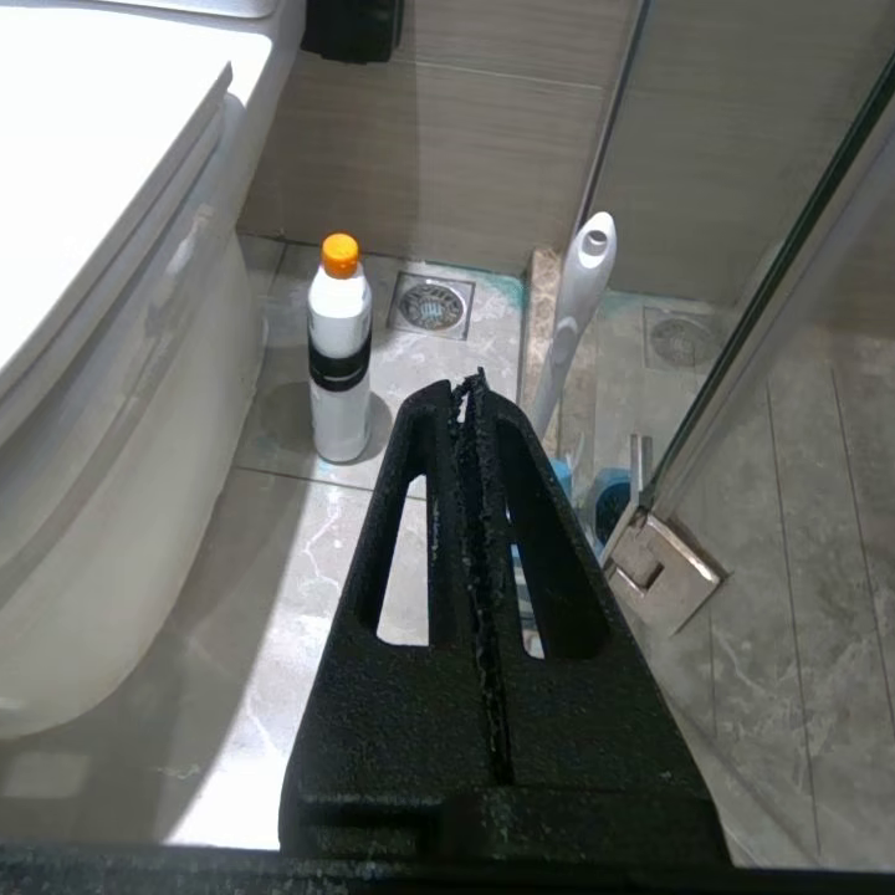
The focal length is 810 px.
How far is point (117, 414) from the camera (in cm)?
49.3
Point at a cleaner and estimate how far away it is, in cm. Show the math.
Pixel: (339, 352)
Edges: (308, 348), (371, 347)
Span in the image = √((371 − 308)² + (348 − 347)²) = 63 px
Real span ≈ 6.0 cm
Depth = focal length × real span ÷ span in the image = 810 × 6.0 ÷ 63 = 77.1 cm
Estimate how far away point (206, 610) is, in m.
0.785
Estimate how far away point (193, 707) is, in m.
0.734
